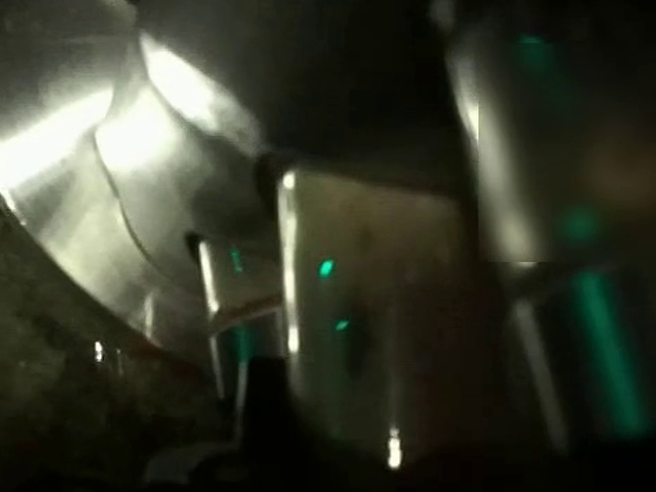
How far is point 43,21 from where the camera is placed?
9.28 inches

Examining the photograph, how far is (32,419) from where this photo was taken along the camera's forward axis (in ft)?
0.80

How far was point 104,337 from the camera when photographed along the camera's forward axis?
0.25 metres

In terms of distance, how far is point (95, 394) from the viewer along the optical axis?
24.8 cm

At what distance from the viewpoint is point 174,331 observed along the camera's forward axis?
23.5cm

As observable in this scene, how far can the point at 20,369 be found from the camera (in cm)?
24.3

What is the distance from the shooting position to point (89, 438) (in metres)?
0.25

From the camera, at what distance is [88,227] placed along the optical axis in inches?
9.14

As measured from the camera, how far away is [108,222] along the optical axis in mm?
231
